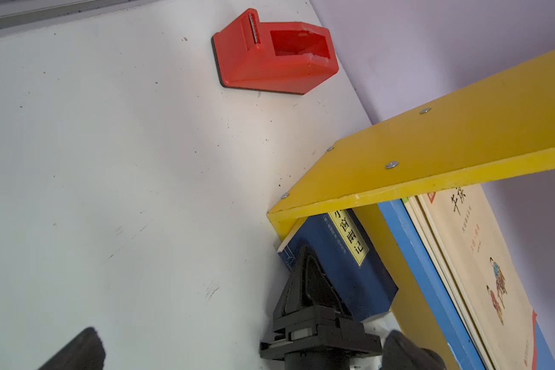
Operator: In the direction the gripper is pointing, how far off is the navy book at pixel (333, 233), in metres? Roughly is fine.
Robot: About 0.23 metres along the axis.
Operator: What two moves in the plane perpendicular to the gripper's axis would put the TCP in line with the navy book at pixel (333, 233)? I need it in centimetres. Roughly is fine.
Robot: To line the gripper up with the navy book at pixel (333, 233) in its own frame, it should move 11 centimetres to the right and 14 centimetres down.
